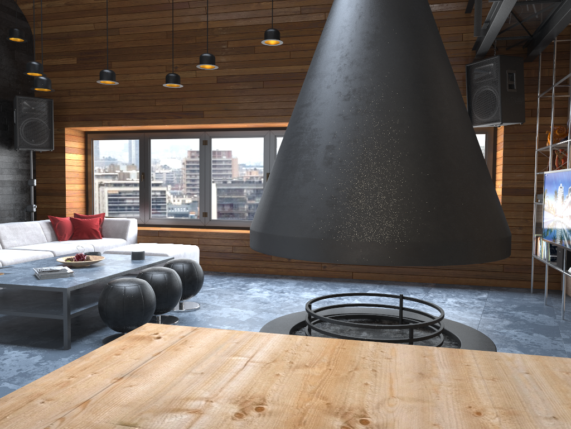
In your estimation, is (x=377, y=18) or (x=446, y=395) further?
(x=377, y=18)

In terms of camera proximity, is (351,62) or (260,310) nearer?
(351,62)

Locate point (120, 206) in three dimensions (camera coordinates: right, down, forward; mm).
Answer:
(-2482, -98, 7449)

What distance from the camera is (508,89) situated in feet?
16.7

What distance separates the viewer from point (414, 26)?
2064mm

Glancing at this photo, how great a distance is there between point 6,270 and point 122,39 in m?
3.93

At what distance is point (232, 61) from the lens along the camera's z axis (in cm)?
643

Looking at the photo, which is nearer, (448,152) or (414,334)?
(448,152)

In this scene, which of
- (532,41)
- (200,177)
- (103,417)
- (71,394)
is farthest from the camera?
(200,177)

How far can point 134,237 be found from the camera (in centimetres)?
676

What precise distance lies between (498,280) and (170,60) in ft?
16.4

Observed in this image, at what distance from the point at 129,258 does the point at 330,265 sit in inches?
100

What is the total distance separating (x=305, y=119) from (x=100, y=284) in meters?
3.13

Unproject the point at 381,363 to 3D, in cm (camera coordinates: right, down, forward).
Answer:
(22, 35, 115)

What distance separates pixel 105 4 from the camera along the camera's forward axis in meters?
6.59

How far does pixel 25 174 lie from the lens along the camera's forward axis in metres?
7.04

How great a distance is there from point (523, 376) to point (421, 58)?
53.8 inches

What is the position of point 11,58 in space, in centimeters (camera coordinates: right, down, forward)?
(-374, -210, 674)

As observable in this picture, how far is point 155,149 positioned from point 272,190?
5510 millimetres

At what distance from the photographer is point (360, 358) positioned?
46.4 inches

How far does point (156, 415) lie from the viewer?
878 millimetres

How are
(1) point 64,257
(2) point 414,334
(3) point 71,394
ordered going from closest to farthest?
(3) point 71,394
(2) point 414,334
(1) point 64,257

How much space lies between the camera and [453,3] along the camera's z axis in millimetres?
5727
